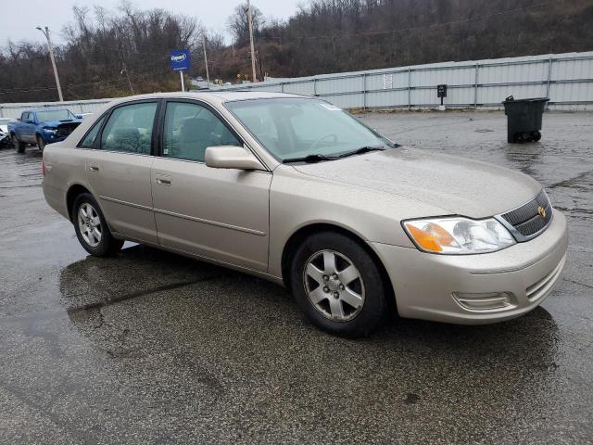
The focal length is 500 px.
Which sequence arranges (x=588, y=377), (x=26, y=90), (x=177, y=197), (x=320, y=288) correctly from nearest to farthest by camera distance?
(x=588, y=377) < (x=320, y=288) < (x=177, y=197) < (x=26, y=90)

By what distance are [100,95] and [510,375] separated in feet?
231

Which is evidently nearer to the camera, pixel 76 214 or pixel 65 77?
pixel 76 214

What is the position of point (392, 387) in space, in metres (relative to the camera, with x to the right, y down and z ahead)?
(0.52, 0.90, 2.73)

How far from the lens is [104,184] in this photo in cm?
475

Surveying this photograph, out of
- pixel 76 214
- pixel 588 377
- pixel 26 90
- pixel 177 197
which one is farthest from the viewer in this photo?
pixel 26 90

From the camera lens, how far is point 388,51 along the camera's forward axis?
253 feet

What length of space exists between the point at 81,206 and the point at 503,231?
4165mm

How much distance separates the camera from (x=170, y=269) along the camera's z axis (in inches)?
189

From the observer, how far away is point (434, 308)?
2857 mm

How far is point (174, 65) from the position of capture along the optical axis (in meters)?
40.7

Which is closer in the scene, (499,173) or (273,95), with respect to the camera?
(499,173)

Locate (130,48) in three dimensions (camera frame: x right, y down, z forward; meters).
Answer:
(-24.08, -25.15, 72.62)

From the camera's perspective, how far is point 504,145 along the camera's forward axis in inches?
477

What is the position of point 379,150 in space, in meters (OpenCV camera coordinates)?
(0.67, -0.58, 4.06)

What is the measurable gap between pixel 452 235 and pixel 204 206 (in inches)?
74.8

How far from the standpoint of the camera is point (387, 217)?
9.49 ft

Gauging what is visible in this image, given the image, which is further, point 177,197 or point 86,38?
point 86,38

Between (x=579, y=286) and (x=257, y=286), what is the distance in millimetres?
2567

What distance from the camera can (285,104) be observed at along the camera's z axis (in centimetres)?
428

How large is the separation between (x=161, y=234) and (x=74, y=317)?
95 cm

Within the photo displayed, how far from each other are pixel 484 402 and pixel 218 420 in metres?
1.36

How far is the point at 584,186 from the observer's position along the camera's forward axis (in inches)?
289
